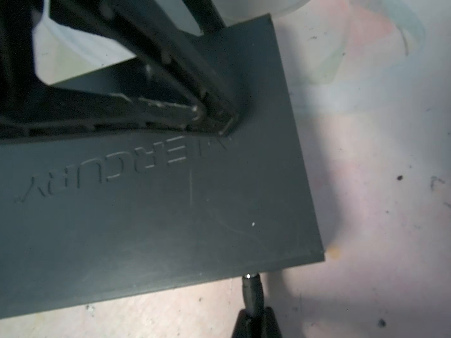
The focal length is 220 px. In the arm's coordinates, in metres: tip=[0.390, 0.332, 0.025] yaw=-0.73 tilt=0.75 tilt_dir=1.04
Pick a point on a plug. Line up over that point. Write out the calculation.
Plug: pixel (251, 292)
Where the gripper would land: (253, 315)
Gap right in the picture ≈ 0.001 m
Gap up in the picture ≈ 0.012 m
Picture right, in the arm's axes = (cos(yaw), sin(yaw)) = (cos(-0.73), sin(-0.73)) = (0.745, -0.667)
Picture up, in the arm's axes = (-sin(yaw), cos(yaw)) = (0.667, 0.745)
Move = gap right × picture right + gap up × picture up = 0.001 × (0.745, -0.667) + 0.012 × (0.667, 0.745) = (0.009, 0.008) m
Target = tip + move = (0.390, 0.332) + (0.009, 0.008) = (0.399, 0.340) m
Distance to move = √(0.009² + 0.008²) = 0.012 m
Lined up already (within 0.02 m)? 0.012 < 0.02, so yes
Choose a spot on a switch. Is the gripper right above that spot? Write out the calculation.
Switch: pixel (140, 210)
Where the gripper would land: (253, 315)
Gap right in the picture ≈ -0.045 m
Gap up in the picture ≈ 0.043 m
Picture right, in the arm's axes = (cos(yaw), sin(yaw)) = (cos(-0.73), sin(-0.73)) = (0.745, -0.667)
Picture up, in the arm's axes = (-sin(yaw), cos(yaw)) = (0.667, 0.745)
Move = gap right × picture right + gap up × picture up = -0.045 × (0.745, -0.667) + 0.043 × (0.667, 0.745) = (-0.005, 0.062) m
Target = tip + move = (0.390, 0.332) + (-0.005, 0.062) = (0.385, 0.394) m
Distance to move = √((-0.005)² + 0.062²) = 0.062 m
Lined up (within 0.02 m)? 0.062 ≥ 0.02, so no
